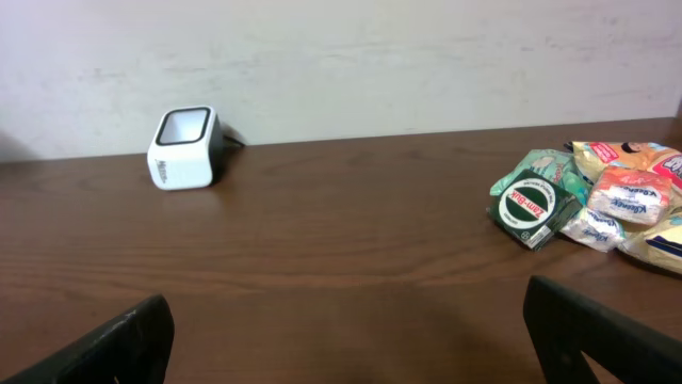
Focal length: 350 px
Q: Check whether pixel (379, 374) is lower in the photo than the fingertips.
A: Yes.
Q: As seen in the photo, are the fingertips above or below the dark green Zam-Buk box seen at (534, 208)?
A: Below.
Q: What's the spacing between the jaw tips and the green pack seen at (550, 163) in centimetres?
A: Approx. 39.6 cm.
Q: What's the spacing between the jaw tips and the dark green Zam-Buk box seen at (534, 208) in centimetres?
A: Approx. 30.9 cm.
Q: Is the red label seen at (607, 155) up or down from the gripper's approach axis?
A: Down.
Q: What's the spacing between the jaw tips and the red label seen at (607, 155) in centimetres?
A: Approx. 40.0 cm.
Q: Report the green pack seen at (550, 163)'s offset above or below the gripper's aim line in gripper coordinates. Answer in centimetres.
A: 6.6 cm down.
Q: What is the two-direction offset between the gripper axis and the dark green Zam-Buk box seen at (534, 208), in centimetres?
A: 19.0 cm right / 8.4 cm down.
